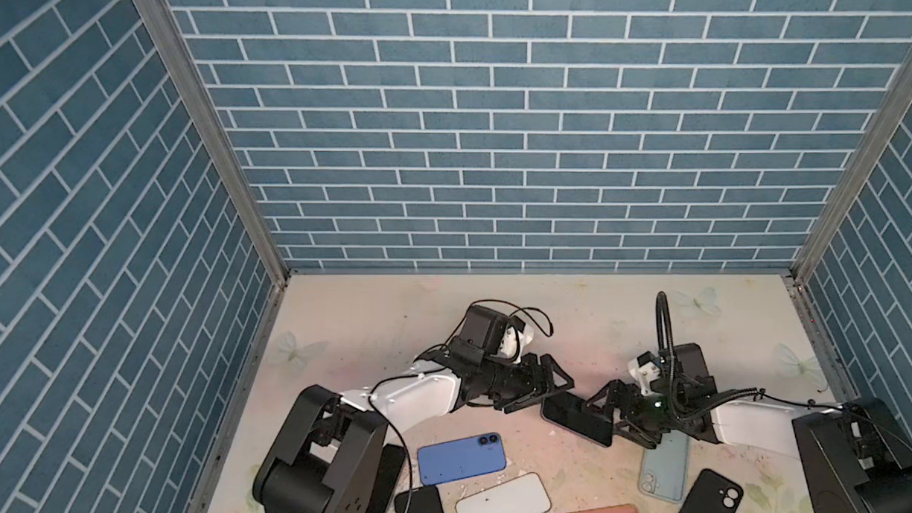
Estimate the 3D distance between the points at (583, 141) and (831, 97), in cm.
43.3
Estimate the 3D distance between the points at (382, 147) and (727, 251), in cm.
77.5
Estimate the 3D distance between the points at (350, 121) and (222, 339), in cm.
47.9
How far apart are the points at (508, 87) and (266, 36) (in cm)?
39.4
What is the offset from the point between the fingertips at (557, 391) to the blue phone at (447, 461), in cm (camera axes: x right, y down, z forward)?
-19.0, 12.6, 3.4
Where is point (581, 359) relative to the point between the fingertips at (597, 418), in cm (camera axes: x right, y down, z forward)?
-1.3, -9.3, 12.7
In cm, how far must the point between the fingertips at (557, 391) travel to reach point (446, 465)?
23.2
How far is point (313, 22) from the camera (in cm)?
86.0
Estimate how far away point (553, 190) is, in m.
1.102
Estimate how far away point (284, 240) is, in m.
1.213
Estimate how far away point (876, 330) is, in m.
1.025
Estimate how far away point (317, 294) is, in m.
1.227
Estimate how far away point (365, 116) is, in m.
0.982
